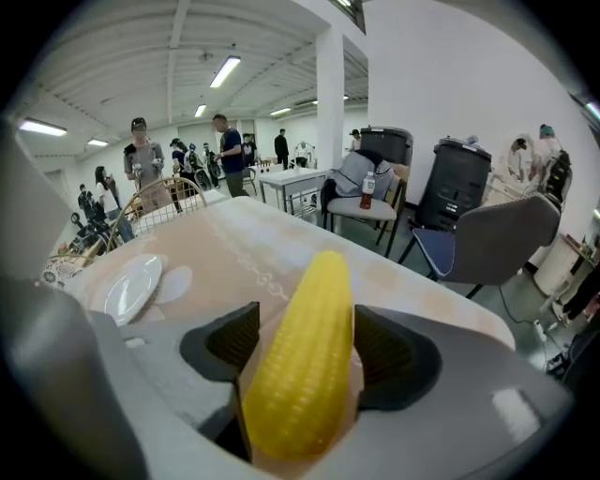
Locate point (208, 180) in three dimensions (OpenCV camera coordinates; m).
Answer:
(-1.809, -1.039, 2.310)

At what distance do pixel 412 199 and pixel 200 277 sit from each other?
2.460 m

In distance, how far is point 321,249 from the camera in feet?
0.634

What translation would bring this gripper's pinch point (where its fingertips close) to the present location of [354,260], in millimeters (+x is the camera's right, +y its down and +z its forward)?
(74, -20, 67)

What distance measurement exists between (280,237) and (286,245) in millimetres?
21

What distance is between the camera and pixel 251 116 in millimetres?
4380

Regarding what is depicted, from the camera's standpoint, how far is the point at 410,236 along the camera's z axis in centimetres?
130.0

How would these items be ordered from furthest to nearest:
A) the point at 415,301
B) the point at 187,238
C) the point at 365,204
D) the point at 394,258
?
the point at 394,258 > the point at 365,204 > the point at 187,238 > the point at 415,301

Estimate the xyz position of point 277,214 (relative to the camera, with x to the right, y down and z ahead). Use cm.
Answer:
(-5.3, -4.2, 28.6)

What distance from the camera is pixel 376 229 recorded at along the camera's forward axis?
1103mm

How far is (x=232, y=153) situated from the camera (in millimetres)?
1650

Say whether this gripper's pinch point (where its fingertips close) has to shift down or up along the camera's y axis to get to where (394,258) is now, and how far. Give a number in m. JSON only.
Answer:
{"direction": "down", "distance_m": 0.152}

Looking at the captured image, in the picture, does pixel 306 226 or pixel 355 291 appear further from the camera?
pixel 306 226

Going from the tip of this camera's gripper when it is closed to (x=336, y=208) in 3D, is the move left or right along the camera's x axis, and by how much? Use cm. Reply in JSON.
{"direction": "right", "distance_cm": 20.8}

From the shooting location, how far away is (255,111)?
423.4 cm

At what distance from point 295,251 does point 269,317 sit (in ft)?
0.307

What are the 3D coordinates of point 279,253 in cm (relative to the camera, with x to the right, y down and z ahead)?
(-3.1, 2.6, 18.9)

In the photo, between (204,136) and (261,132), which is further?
(261,132)

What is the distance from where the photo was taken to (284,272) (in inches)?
6.39

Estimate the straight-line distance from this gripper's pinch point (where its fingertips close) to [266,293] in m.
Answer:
0.045

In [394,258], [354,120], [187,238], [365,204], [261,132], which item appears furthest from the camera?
[261,132]

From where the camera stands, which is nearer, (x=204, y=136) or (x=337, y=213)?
(x=337, y=213)

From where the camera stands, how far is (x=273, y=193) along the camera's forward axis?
3296 mm

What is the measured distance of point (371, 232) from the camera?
4.551 ft

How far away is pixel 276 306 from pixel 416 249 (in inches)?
58.73

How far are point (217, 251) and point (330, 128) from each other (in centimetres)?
173.0

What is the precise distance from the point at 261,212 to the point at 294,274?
0.188 metres
